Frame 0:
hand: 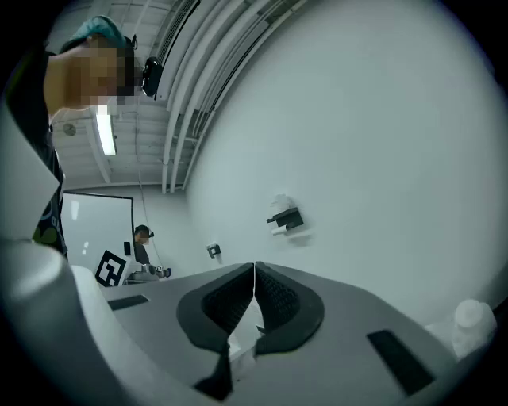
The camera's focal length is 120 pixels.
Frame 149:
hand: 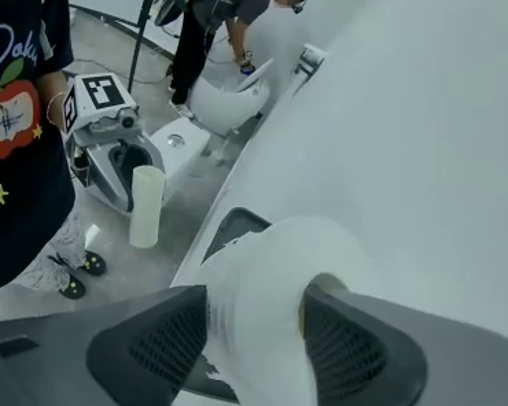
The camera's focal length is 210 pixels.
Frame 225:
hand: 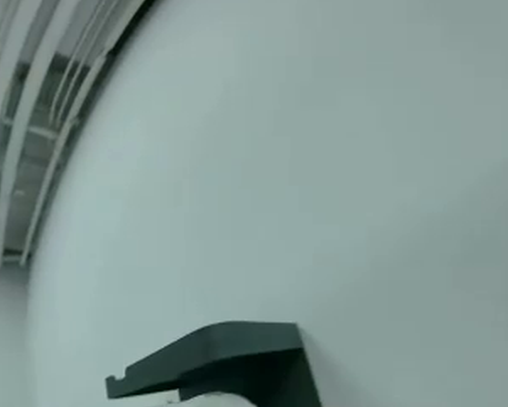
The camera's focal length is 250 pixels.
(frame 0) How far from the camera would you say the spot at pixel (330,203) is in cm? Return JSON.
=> {"result_cm": 51.4}
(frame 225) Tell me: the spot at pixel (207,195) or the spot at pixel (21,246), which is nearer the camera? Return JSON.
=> {"result": "spot at pixel (207,195)"}
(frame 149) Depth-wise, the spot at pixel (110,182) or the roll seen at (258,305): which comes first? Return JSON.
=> {"result": "roll seen at (258,305)"}
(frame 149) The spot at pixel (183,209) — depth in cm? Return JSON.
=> {"result_cm": 132.2}
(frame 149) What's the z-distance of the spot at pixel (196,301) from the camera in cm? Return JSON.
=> {"result_cm": 9.2}
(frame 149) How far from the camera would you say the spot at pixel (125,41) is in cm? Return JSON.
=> {"result_cm": 153.3}
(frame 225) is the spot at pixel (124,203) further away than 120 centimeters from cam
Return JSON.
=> {"result": false}
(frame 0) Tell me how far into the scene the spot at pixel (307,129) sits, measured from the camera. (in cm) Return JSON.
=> {"result_cm": 56.1}
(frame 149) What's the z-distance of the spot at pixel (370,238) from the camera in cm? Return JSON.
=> {"result_cm": 16.0}
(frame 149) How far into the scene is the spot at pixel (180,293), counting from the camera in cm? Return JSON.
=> {"result_cm": 8.8}
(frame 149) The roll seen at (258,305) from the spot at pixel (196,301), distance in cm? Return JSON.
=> {"result_cm": 3.0}
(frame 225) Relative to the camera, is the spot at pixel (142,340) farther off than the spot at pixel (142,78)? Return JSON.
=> {"result": false}
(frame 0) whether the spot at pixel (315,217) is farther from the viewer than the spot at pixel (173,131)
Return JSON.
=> {"result": false}
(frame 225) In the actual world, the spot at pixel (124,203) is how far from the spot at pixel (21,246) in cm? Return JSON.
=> {"result_cm": 217.2}
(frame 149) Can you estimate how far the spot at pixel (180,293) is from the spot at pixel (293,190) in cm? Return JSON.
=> {"result_cm": 30.8}
